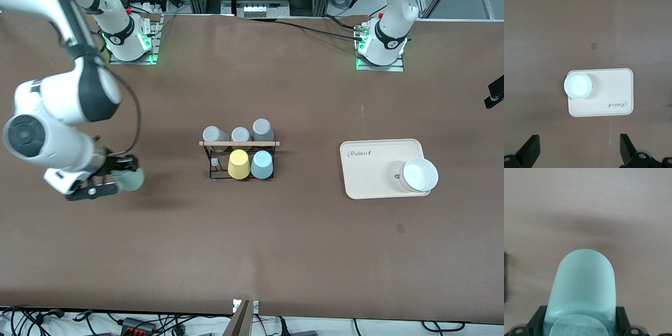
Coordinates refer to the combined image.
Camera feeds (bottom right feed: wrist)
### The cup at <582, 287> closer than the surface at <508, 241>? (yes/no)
yes

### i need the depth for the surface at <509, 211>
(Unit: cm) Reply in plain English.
The camera sees the surface at <509, 211> at a depth of 36.7 centimetres.

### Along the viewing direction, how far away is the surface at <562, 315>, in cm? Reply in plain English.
The camera is separated from the surface at <562, 315> by 12.1 centimetres.

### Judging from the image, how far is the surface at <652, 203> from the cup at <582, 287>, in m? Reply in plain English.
The direct distance between the surface at <652, 203> and the cup at <582, 287> works out to 0.270 metres.

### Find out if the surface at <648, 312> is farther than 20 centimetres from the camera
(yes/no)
yes

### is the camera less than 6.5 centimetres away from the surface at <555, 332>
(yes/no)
no

